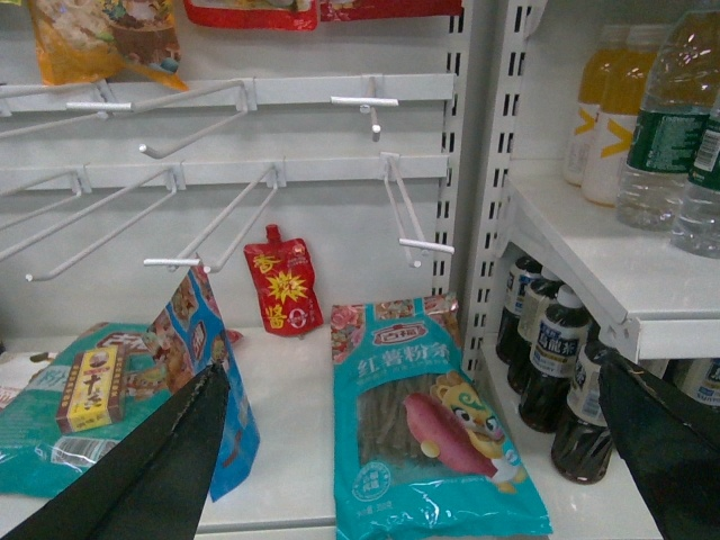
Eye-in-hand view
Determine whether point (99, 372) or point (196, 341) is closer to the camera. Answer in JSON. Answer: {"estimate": "point (196, 341)"}
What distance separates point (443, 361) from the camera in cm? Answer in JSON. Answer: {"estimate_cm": 58.7}
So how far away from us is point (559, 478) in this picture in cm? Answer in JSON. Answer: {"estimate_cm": 55.5}
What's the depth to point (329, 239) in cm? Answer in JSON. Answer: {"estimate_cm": 68.2}
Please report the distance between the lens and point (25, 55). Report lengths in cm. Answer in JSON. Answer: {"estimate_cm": 53.1}
